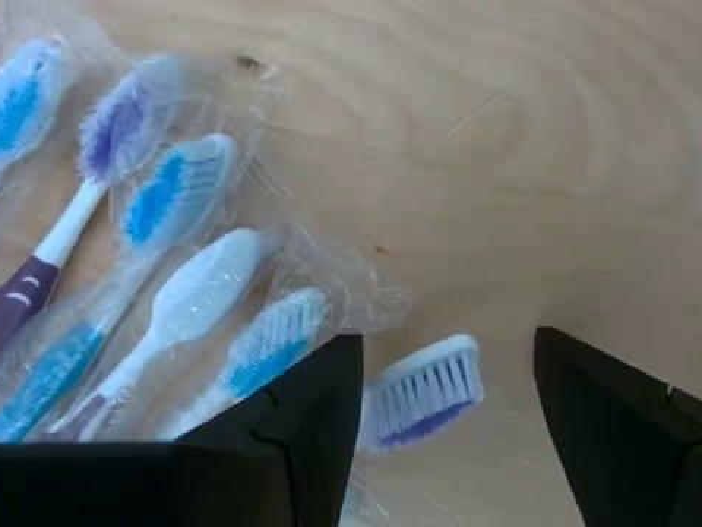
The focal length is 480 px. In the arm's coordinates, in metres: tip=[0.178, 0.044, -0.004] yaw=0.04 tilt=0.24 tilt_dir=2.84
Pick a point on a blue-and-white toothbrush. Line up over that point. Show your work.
Blue-and-white toothbrush: at (12, 109)
Going straight down, the gripper lands at: (449, 346)
Error right in the picture ≈ -0.103 m
Error up in the picture ≈ 0.053 m
Picture right, in the arm's axes = (cos(yaw), sin(yaw)) = (cos(0.04), sin(0.04)) = (0.999, 0.040)
Picture up, in the arm's axes = (-sin(yaw), cos(yaw)) = (-0.040, 0.999)
Move = error right × picture right + error up × picture up = -0.103 × (0.999, 0.040) + 0.053 × (-0.040, 0.999) = (-0.105, 0.049) m
Target = tip + move = (0.178, 0.044) + (-0.105, 0.049) = (0.073, 0.093) m
Length of the move = √((-0.105)² + 0.049²) = 0.116 m
Lined up already (within 0.02 m)? 0.116 ≥ 0.02, so no
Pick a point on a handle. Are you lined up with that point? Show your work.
Handle: at (60, 366)
Going straight down, the gripper lands at: (449, 346)
Error right in the picture ≈ -0.104 m
Error up in the picture ≈ -0.013 m
Picture right, in the arm's axes = (cos(yaw), sin(yaw)) = (cos(0.04), sin(0.04)) = (0.999, 0.040)
Picture up, in the arm's axes = (-sin(yaw), cos(yaw)) = (-0.040, 0.999)
Move = error right × picture right + error up × picture up = -0.104 × (0.999, 0.040) + (-0.013) × (-0.040, 0.999) = (-0.103, -0.017) m
Target = tip + move = (0.178, 0.044) + (-0.103, -0.017) = (0.075, 0.027) m
Length of the move = √((-0.103)² + (-0.017)²) = 0.104 m
Lined up (within 0.02 m)? 0.104 ≥ 0.02, so no
